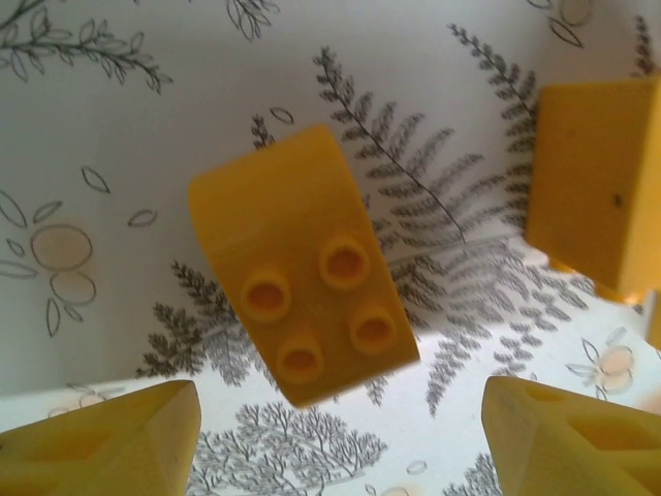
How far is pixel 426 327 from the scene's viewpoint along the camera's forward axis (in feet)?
0.36

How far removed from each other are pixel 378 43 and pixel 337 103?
0.049ft

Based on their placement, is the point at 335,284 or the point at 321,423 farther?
the point at 321,423

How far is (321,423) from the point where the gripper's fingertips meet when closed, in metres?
0.03

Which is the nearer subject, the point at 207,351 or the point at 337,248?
the point at 337,248

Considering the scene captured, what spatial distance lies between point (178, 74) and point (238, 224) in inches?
1.35

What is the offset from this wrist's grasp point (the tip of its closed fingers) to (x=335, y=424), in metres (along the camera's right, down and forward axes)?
(-0.001, 0.017, 0.023)

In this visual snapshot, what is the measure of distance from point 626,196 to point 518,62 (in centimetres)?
3.9

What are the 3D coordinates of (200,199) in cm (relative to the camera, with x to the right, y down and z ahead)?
(-2.6, -1.0, 7.9)

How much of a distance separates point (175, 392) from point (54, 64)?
7.0 cm

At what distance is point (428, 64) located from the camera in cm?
8.7

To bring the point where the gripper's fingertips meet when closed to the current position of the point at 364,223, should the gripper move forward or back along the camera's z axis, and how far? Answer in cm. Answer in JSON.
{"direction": "back", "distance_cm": 1.7}

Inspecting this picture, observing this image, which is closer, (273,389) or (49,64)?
(49,64)

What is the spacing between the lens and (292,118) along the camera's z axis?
0.09 metres

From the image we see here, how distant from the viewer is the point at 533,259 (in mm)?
107

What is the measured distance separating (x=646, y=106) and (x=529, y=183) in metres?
0.04

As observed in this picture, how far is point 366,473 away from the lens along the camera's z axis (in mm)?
125

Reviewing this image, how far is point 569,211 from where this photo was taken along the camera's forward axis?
86 millimetres

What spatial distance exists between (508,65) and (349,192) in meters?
0.05

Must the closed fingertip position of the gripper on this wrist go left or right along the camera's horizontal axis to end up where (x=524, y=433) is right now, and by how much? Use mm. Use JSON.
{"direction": "right", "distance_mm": 34}

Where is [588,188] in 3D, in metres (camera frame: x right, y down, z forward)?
(0.051, -0.012, 0.080)

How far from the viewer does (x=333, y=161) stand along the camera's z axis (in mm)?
77

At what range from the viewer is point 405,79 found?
0.09 m

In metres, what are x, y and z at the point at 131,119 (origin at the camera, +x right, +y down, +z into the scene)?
(-0.042, -0.027, 0.083)

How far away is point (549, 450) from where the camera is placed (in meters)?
0.07
